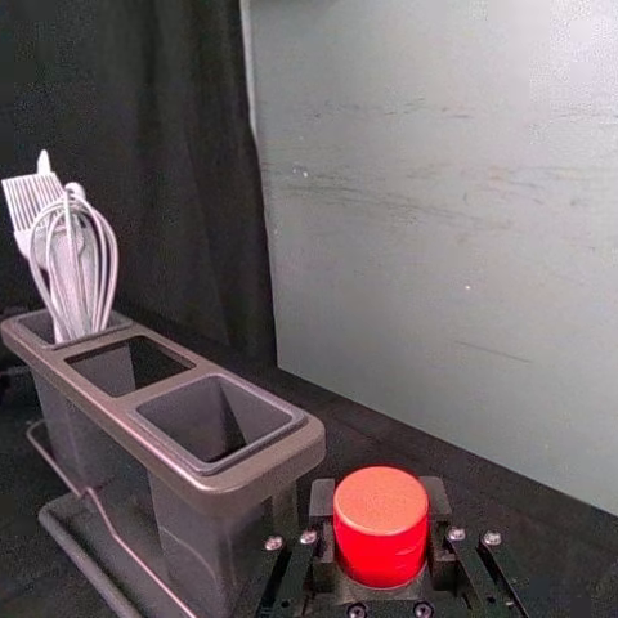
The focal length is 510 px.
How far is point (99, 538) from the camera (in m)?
0.346
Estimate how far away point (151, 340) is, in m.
0.296
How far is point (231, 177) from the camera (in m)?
0.916
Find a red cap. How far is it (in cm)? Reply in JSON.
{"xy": [388, 524], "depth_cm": 12.3}
